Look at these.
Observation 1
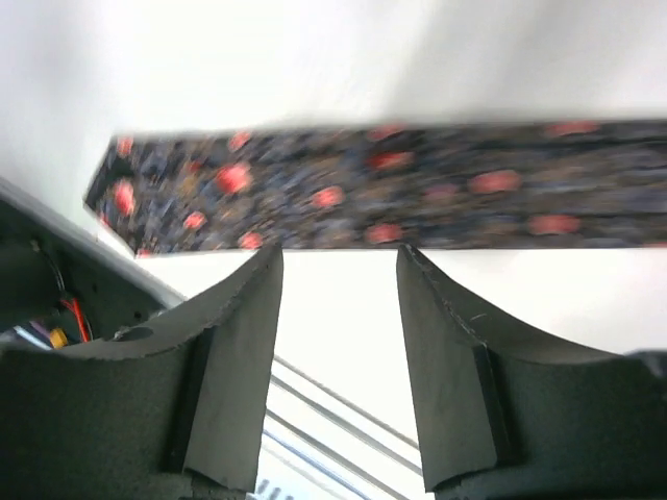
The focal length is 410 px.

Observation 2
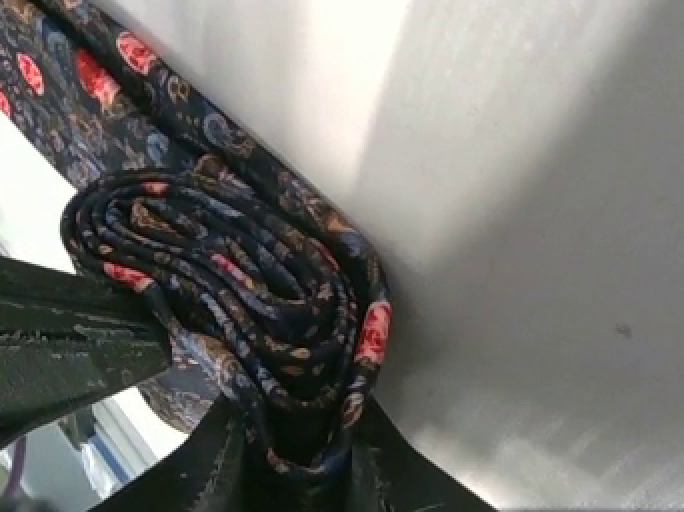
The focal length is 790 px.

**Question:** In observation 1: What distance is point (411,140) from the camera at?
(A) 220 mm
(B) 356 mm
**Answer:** A

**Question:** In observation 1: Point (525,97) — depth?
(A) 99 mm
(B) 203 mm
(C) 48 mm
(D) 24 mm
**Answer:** B

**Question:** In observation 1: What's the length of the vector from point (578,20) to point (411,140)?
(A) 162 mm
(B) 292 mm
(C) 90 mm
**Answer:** C

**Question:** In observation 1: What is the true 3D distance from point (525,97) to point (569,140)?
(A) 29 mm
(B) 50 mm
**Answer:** A

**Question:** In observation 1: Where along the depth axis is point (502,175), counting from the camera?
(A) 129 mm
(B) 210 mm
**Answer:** B

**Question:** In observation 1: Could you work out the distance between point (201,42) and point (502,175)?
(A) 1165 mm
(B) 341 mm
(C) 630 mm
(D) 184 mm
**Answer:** D

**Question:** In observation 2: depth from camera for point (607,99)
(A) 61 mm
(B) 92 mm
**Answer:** B

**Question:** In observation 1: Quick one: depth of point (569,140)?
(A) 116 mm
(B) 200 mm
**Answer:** B

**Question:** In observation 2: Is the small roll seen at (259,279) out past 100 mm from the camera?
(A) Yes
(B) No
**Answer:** A

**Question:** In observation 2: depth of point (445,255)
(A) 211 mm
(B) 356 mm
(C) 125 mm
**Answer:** C

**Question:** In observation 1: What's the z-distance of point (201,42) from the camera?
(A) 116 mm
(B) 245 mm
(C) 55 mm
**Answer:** B

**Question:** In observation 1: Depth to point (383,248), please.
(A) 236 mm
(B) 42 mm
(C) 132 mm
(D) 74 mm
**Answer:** A

